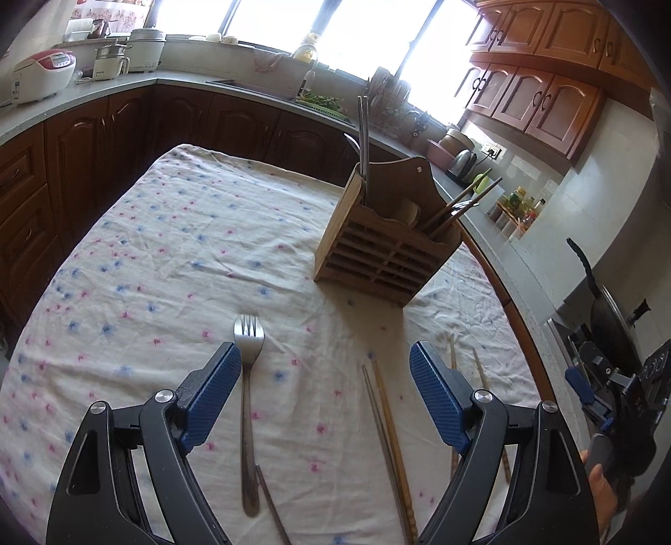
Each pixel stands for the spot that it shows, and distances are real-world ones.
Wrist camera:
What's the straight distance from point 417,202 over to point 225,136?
Around 114.9 centimetres, point to point.
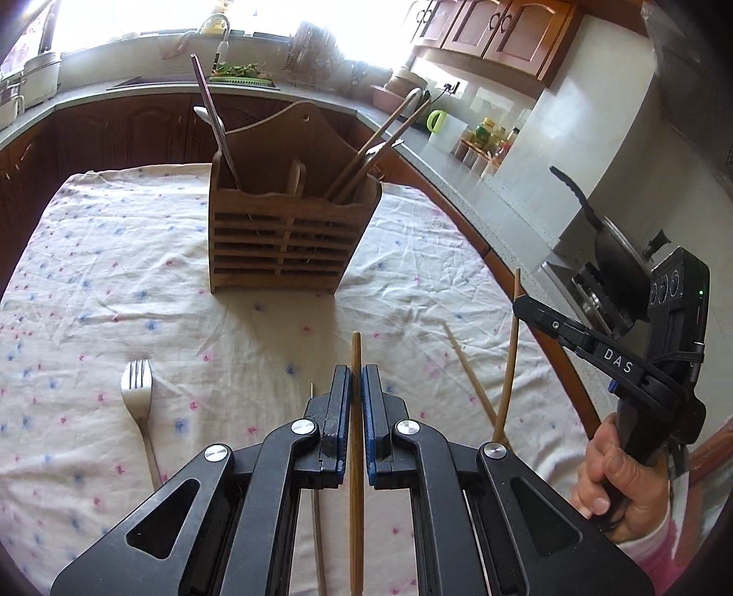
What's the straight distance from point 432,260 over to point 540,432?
Around 31.8 centimetres, point to point.
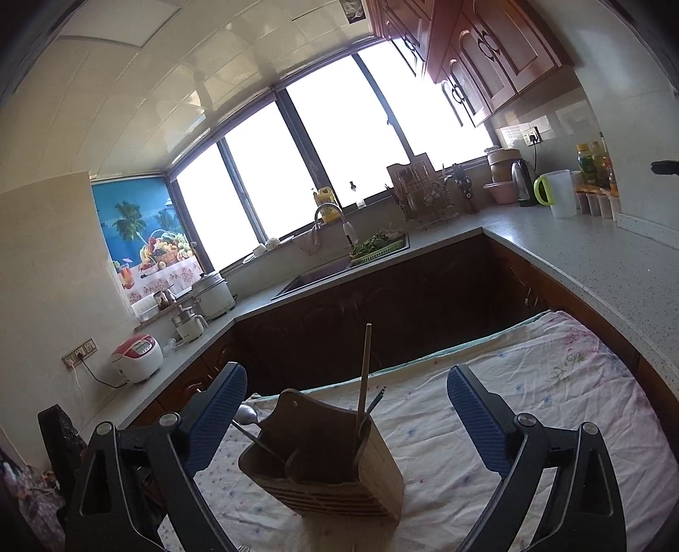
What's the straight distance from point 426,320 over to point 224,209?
Around 188.2 centimetres, point to point.
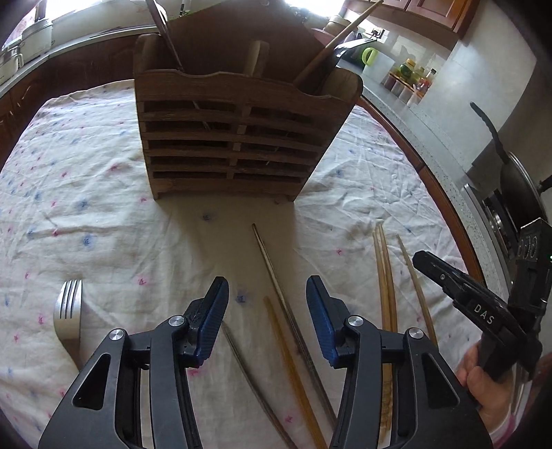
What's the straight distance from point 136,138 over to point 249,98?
Around 17.2 centimetres, point to point.
